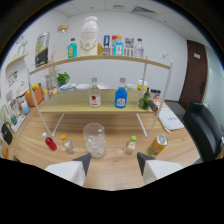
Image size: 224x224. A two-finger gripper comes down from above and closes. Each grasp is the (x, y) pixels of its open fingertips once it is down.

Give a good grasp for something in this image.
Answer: [[45, 144], [51, 133]]

